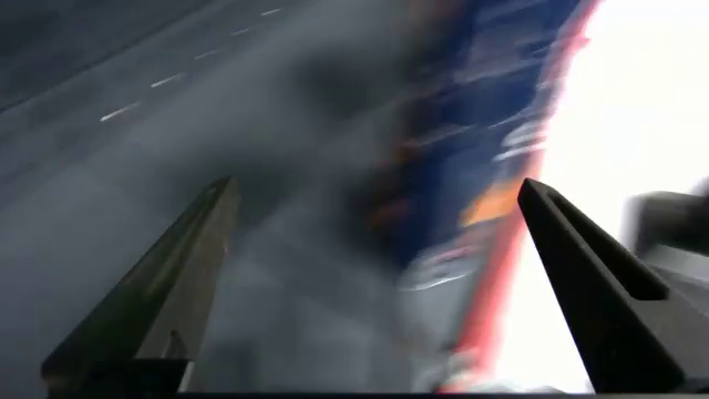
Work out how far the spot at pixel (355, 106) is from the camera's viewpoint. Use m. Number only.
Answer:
0.313
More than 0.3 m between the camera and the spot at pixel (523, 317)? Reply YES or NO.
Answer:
NO
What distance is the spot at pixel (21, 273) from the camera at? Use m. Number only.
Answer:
0.213
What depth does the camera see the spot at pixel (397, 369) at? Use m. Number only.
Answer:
0.192
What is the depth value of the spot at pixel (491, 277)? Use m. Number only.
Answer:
0.226
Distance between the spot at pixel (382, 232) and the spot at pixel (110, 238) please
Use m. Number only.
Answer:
0.173
